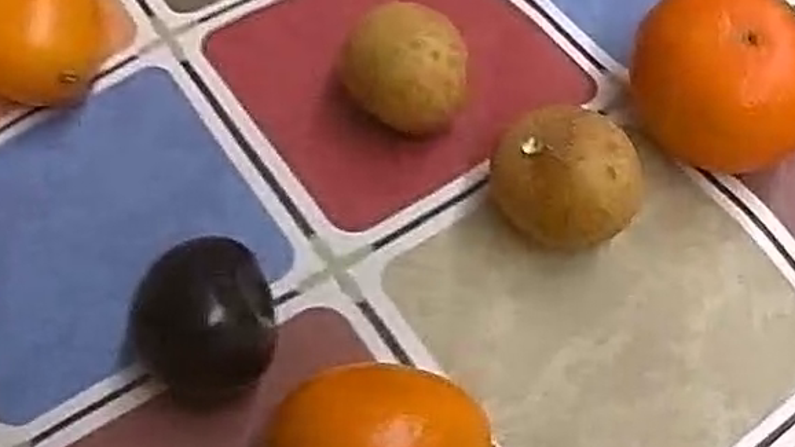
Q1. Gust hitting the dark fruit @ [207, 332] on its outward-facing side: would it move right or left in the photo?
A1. right

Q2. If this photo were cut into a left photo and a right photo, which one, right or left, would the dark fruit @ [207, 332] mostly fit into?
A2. left

